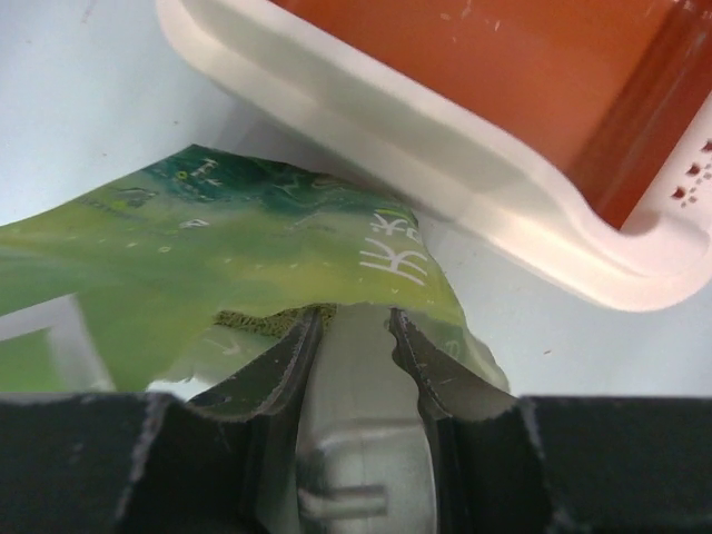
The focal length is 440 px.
- estimated depth of the surface at x=137, y=197 (millimetres): 230
- estimated depth of the surface at x=87, y=37 (millimetres): 372
- estimated depth of the surface at x=661, y=49 (millimetres): 340
- estimated depth of the surface at x=673, y=107 (millimetres): 314
